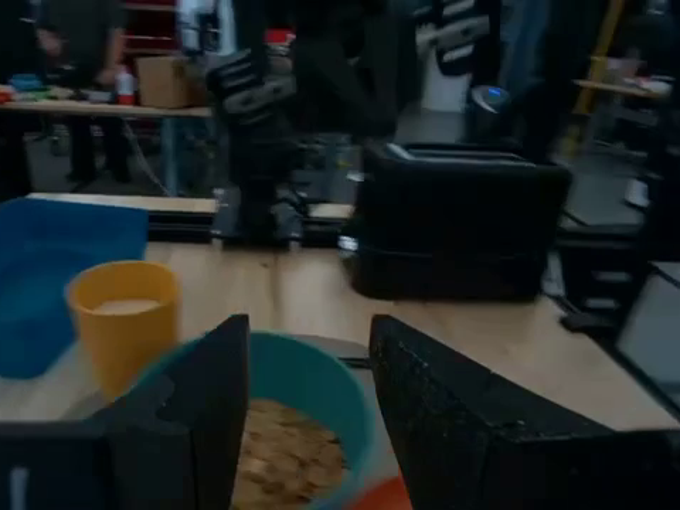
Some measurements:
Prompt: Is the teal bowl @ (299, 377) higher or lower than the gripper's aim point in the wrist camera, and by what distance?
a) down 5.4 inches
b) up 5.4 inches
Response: a) down 5.4 inches

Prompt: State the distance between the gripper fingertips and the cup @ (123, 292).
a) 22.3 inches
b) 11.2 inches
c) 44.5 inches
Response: b) 11.2 inches

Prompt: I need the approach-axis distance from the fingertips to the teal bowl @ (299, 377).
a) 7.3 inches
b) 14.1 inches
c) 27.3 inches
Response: a) 7.3 inches

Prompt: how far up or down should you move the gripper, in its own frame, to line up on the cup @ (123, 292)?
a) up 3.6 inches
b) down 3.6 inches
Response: b) down 3.6 inches

